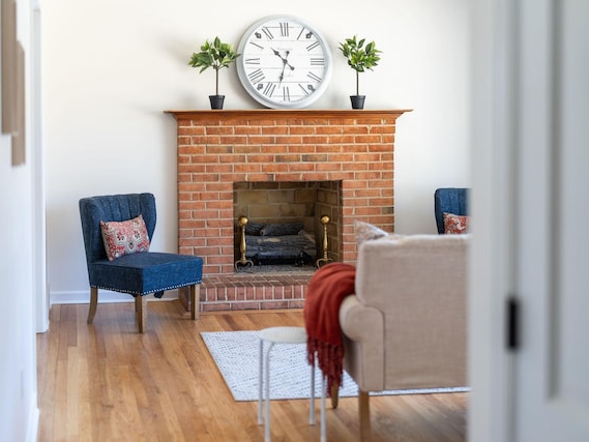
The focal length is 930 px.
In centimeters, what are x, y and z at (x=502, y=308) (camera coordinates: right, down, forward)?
(34, 14, 151)

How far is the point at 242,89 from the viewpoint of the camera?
742cm

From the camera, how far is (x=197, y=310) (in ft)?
21.9

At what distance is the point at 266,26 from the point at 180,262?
2109mm

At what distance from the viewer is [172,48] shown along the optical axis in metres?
7.28

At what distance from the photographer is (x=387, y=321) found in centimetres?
387

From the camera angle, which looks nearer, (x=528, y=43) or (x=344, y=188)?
(x=528, y=43)

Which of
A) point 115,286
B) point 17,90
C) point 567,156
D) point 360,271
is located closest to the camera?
point 567,156

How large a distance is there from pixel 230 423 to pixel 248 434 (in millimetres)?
179

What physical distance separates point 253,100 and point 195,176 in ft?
2.52

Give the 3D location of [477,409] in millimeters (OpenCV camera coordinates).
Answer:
(312, 320, 1582)

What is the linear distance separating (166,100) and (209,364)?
8.70ft

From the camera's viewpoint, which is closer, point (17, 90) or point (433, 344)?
point (17, 90)

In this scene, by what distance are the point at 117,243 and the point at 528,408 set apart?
5.32 m

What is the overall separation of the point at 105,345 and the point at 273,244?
2.16m

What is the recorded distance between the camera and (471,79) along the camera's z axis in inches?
62.7

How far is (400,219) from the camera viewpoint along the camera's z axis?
7.77m

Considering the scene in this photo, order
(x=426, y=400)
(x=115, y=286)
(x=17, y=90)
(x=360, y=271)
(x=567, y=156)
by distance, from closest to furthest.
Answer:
(x=567, y=156) → (x=17, y=90) → (x=360, y=271) → (x=426, y=400) → (x=115, y=286)

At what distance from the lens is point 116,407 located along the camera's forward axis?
14.9 feet

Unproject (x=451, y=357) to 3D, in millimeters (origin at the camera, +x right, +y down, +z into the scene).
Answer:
(667, 579, 3943)

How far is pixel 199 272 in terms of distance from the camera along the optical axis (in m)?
6.64

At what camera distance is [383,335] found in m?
3.87

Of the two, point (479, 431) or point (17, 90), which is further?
point (17, 90)
